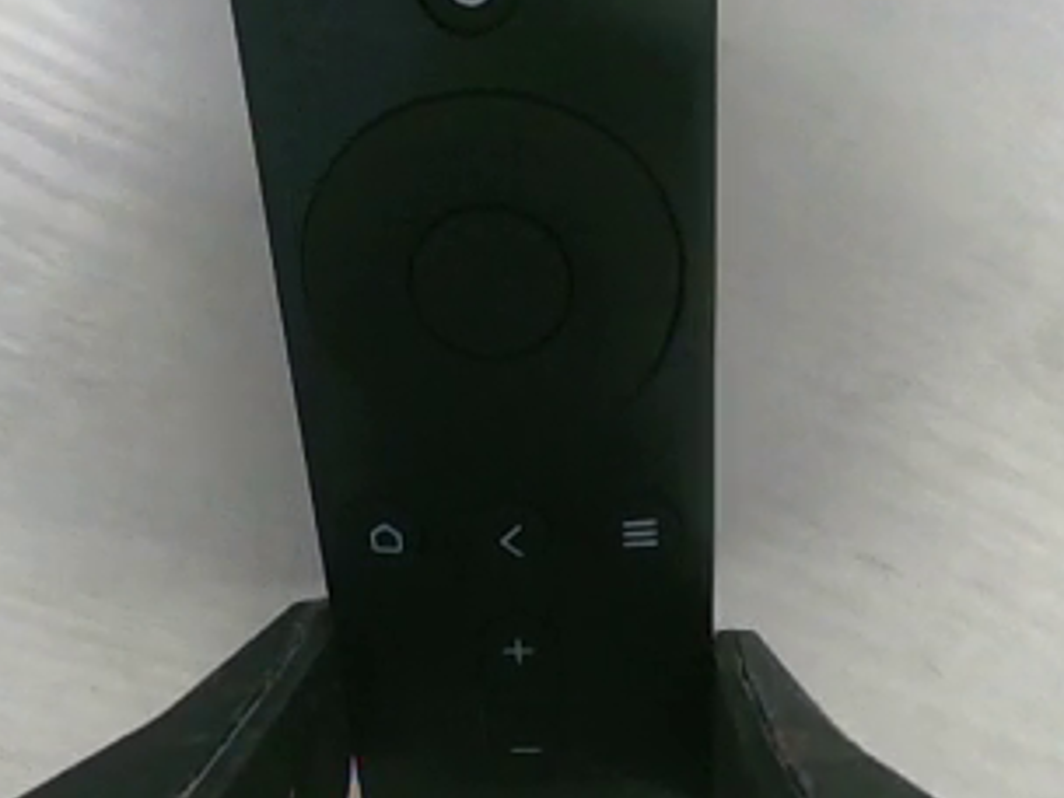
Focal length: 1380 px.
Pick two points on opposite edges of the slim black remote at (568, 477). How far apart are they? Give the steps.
Actual size ≈ 3.7 cm
Endpoints: (314, 490), (712, 471)
Apparent size = √((712 − 314)² + (490 − 471)²) = 398 px
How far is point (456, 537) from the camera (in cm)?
13.2
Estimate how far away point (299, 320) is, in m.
0.12
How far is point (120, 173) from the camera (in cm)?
13.1
